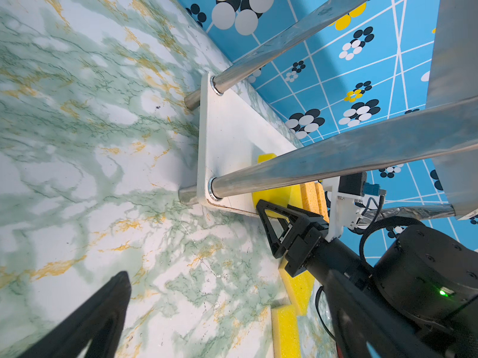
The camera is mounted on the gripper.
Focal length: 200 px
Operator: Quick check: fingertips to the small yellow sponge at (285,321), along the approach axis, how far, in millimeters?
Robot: 160mm
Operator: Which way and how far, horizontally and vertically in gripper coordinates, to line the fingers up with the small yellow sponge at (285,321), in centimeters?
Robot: right: 11.6cm, down: 34.3cm
